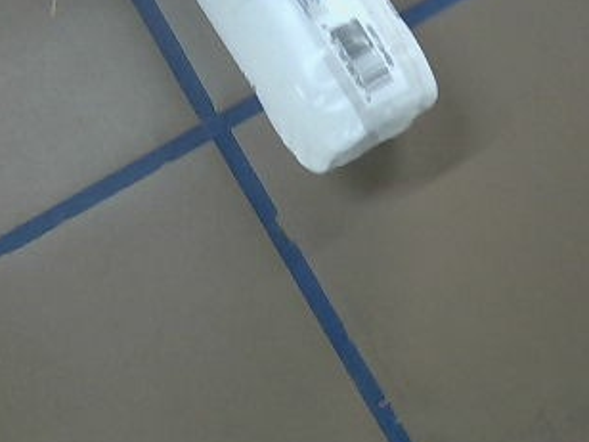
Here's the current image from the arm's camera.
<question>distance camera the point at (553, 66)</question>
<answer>around 436 millimeters</answer>
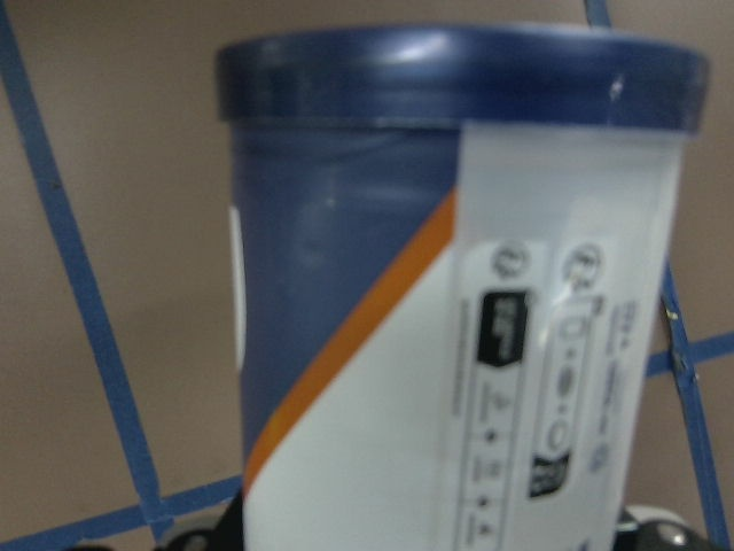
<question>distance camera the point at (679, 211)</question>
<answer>around 233 millimeters</answer>
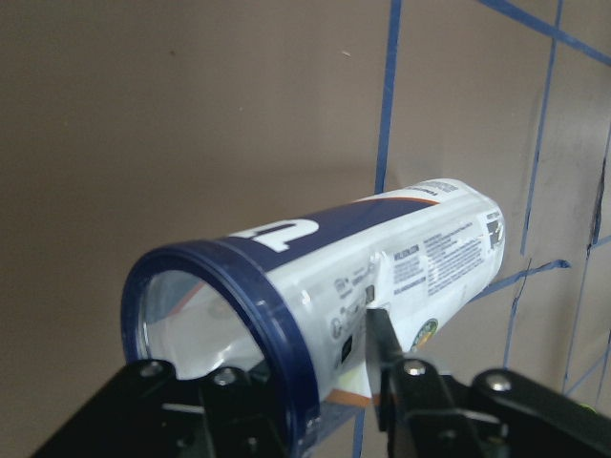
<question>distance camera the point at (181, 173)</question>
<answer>around 205 millimeters</answer>
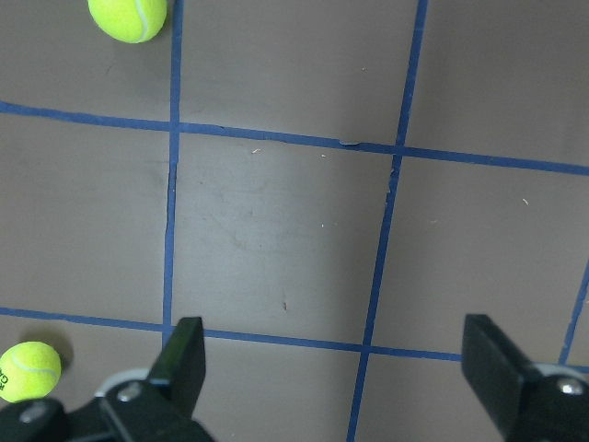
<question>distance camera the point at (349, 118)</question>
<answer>around 455 millimeters</answer>
